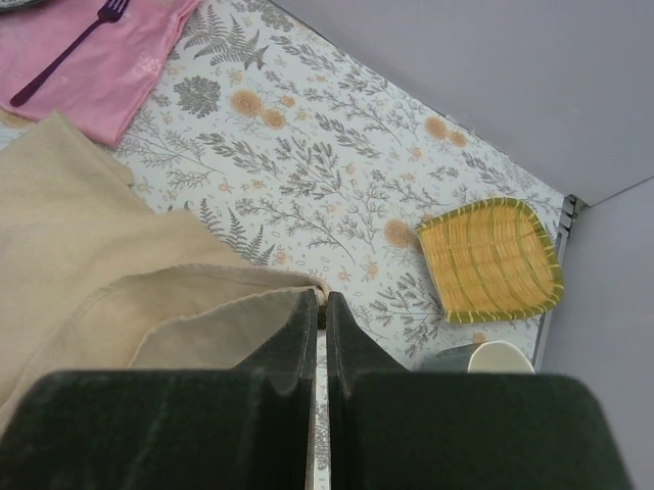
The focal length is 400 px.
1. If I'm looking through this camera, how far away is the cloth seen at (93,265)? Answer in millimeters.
398 millimeters
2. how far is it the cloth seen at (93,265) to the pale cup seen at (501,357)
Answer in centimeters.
42.2 centimeters
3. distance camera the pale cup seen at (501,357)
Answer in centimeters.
40.8 centimeters
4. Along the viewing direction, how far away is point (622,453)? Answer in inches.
16.5 inches
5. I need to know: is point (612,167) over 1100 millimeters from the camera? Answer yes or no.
no
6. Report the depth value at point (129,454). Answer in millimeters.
30 millimeters
